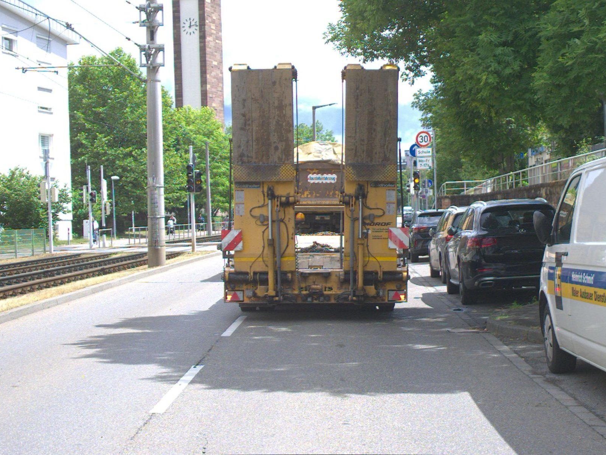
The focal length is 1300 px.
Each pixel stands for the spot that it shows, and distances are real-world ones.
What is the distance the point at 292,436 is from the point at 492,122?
8625 millimetres

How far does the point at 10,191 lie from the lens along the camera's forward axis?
2672 inches

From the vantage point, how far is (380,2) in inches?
593

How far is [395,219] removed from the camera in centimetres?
1736

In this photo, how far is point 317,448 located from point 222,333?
8389 mm

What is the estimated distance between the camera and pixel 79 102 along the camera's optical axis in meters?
79.7

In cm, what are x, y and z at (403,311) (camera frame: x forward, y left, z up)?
(1898, -146, -122)

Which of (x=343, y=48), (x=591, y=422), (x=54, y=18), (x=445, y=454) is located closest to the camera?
(x=445, y=454)

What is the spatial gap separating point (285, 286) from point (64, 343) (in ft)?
10.9

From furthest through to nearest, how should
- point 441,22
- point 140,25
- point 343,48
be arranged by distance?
point 140,25
point 343,48
point 441,22

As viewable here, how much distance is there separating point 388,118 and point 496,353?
439 cm

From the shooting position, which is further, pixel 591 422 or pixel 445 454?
pixel 591 422

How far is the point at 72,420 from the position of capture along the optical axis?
9.64 m

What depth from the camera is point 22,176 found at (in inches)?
2848

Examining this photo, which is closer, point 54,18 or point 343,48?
point 343,48

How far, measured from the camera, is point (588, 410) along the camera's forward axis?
10.1 metres

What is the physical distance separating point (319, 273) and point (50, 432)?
8.80m

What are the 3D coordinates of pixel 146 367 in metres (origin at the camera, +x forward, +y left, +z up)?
(12.97, 1.57, -1.39)

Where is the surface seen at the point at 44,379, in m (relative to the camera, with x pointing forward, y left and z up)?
(12.08, 2.40, -1.40)

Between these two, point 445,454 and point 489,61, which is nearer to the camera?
point 445,454

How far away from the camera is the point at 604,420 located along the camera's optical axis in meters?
9.46

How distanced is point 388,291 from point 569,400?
7034mm

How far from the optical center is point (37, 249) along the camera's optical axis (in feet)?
169
